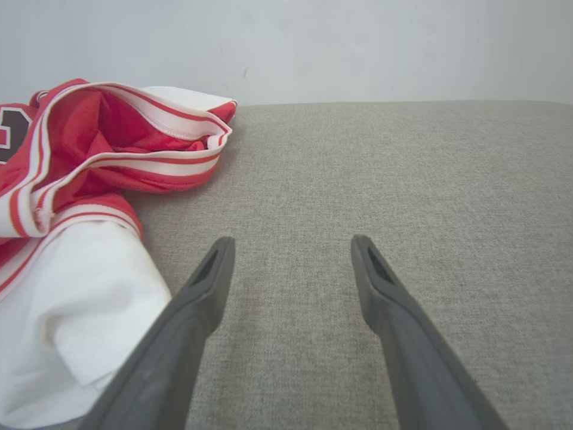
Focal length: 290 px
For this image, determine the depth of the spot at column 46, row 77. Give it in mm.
~544 millimetres
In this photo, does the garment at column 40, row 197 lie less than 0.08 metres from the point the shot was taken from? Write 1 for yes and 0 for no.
0
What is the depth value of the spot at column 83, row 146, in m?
~0.194 metres
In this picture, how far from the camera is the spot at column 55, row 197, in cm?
~14.5 centimetres
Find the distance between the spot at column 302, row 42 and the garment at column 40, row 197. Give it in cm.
~44.3 centimetres
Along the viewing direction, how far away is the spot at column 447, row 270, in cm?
~14.4 centimetres
